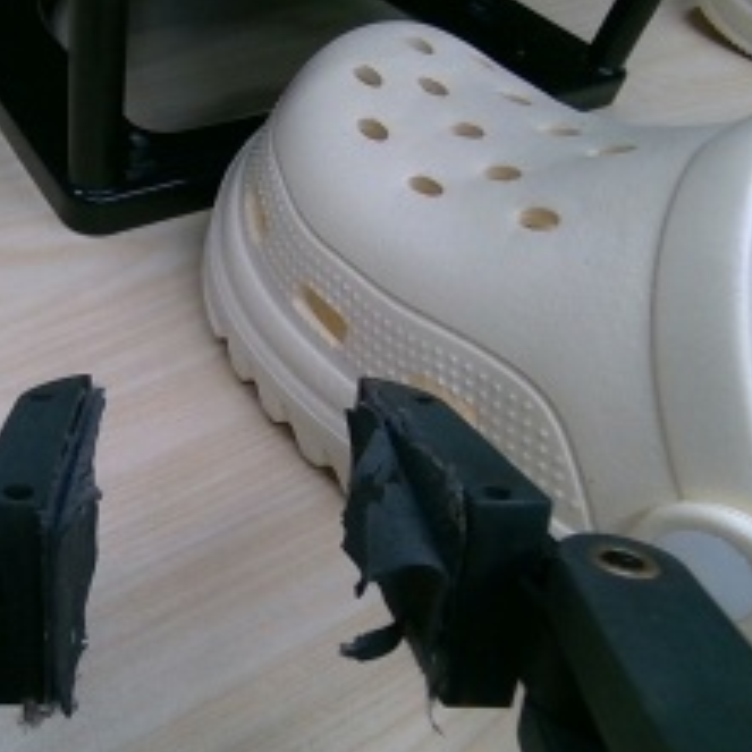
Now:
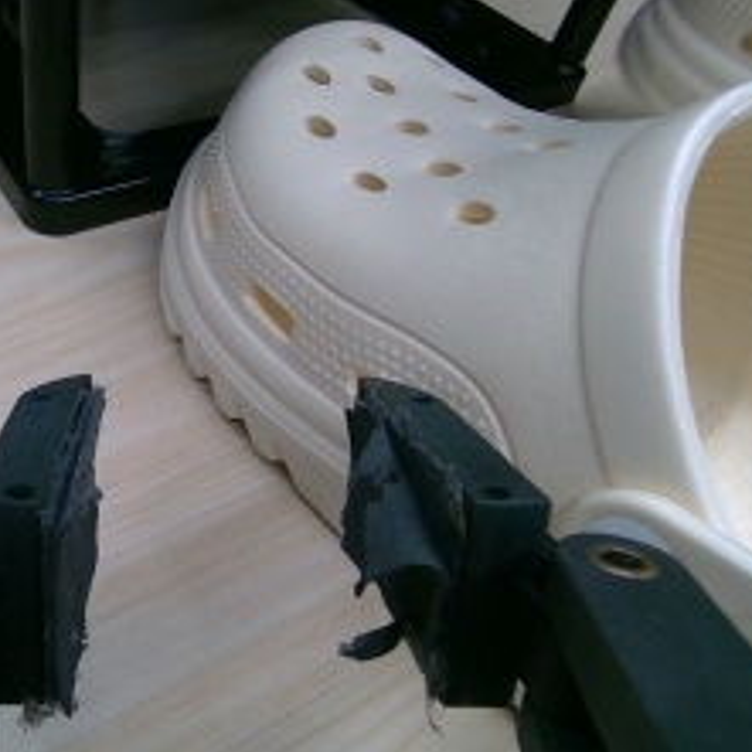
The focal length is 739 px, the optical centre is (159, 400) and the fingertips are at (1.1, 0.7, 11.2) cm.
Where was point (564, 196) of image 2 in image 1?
[634, 203]
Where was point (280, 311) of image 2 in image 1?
[332, 315]
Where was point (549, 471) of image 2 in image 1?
[616, 482]
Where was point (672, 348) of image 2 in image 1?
[751, 359]
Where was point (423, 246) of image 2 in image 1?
[483, 252]
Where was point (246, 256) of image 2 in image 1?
[297, 259]
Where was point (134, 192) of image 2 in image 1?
[176, 192]
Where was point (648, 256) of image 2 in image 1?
[726, 265]
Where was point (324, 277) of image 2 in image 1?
[379, 281]
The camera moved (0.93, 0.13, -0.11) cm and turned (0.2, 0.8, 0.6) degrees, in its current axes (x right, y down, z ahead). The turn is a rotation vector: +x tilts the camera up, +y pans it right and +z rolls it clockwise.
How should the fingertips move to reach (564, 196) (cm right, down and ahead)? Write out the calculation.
Match in image 1: (634, 203)
Lens distortion: small
Corrected for the turn = (634, 203) rotated by (-0.2, -0.8, -0.6) degrees = (617, 203)
Parallax in x = 617 - 564 = 53 px
Pixels from centre = 617 - 159 = 458 px
Depth = (focal length * move right - pixels from centre * move ahead) / parallax = (739 * 0.93 - 458 * (-0.11)) / 53 = (687.27 - (-50.38)) / 53 = 737.65 / 53 = 13.9 cm
Right of the camera = (x - centre x) * depth / focal length = (564 - 159) * 13.9 / 739 = 7.6 cm
Down from the camera = (y - centre y) * depth / focal length = (196 - 400) * 13.9 / 739 = -3.8 cm
From the fingertips = (right, down, depth) - fingertips = (7.6, -3.8, 13.9) - (1.1, 0.7, 11.2) = (6.5, -4.5, 2.7) cm
Between the fingers? no
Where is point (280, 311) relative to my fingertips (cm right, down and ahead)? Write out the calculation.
Match in image 1: (332, 315)
Lens distortion: small
Corrected for the turn = (332, 315) rotated by (-0.2, -0.8, -0.6) degrees = (320, 316)
Parallax in x = 320 - 280 = 40 px
Pixels from centre = 320 - 159 = 161 px
Depth = (focal length * move right - pixels from centre * move ahead) / parallax = (739 * 0.93 - 161 * (-0.11)) / 40 = (687.27 - (-17.71)) / 40 = 704.98 / 40 = 17.6 cm
Right of the camera = (x - centre x) * depth / focal length = (280 - 159) * 17.6 / 739 = 2.9 cm
Down from the camera = (y - centre y) * depth / focal length = (311 - 400) * 17.6 / 739 = -2.1 cm
From the fingertips = (right, down, depth) - fingertips = (2.9, -2.1, 17.6) - (1.1, 0.7, 11.2) = (1.8, -2.8, 6.4) cm
Between the fingers? no
